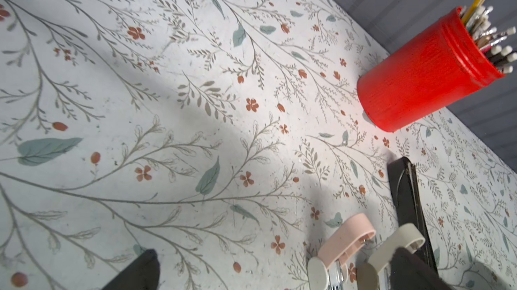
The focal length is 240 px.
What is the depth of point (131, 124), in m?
0.191
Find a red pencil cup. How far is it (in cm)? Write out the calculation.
Position in the image: (438, 69)
Edge pixels: (403, 45), (443, 107)
Size in pixels = √((443 - 403)² + (107 - 45)²) = 74 px
Real size ≈ 9.6 cm
Distance = focal length × real size / size in pixels = 240 × 9.6 / 74 = 31.1 cm
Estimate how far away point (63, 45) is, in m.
0.187
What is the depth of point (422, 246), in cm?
28.2
